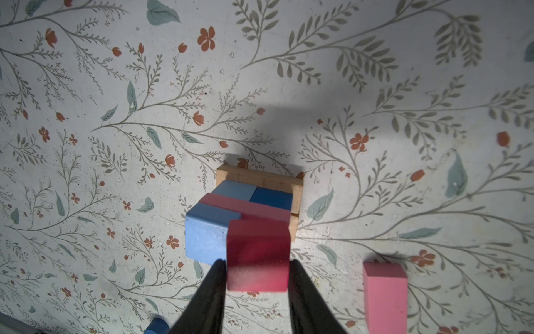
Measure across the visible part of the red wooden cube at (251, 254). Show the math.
Real size ≈ 2.9 cm
Opposite edges: (226, 254), (289, 255)
Size in the image = sqrt((289 - 226)^2 + (255 - 254)^2) = 63 px
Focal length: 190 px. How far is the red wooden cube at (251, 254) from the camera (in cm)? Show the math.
Depth = focal length * real size / size in the image = 190 * 2.9 / 63 = 8.7 cm
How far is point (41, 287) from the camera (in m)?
0.32
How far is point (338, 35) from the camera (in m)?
0.13
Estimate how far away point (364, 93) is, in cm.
13.4
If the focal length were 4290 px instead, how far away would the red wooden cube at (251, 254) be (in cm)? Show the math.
Depth = focal length * real size / size in the image = 4290 * 2.9 / 63 = 197.5 cm
